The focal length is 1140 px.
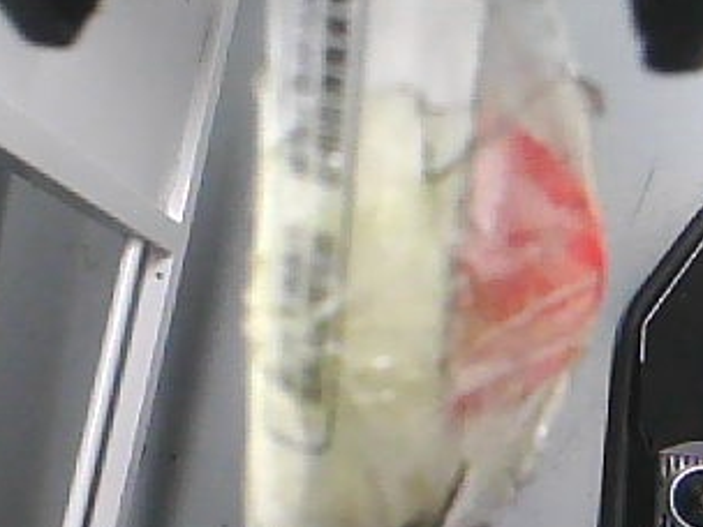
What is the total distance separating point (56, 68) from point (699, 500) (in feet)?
1.799

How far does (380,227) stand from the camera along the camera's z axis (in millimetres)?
79

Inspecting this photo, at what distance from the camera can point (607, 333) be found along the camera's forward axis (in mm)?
1032

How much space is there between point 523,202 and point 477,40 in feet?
0.060

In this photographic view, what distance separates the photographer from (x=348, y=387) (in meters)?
0.084

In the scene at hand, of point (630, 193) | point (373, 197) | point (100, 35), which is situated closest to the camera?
point (373, 197)

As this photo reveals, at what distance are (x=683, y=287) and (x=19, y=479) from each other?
633 millimetres

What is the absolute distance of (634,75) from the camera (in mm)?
1070

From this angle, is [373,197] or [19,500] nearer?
[373,197]

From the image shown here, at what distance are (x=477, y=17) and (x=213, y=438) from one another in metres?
1.008

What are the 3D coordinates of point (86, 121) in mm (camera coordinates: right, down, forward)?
(-128, -69, 552)

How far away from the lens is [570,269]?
0.318 ft

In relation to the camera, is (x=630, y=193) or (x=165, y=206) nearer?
(x=165, y=206)

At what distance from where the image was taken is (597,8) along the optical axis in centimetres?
109.0

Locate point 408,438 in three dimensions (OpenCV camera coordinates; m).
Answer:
(0.004, 0.013, 0.086)

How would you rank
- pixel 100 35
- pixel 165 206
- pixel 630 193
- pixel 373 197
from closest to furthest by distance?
pixel 373 197 < pixel 100 35 < pixel 165 206 < pixel 630 193

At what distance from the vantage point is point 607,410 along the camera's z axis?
1015mm

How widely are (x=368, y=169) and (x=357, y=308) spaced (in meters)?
0.010

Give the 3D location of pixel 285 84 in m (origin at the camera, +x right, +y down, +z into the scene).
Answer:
(-0.004, -0.012, 0.078)

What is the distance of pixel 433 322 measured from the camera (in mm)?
83

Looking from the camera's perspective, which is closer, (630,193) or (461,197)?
(461,197)

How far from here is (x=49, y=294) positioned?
1.114 metres
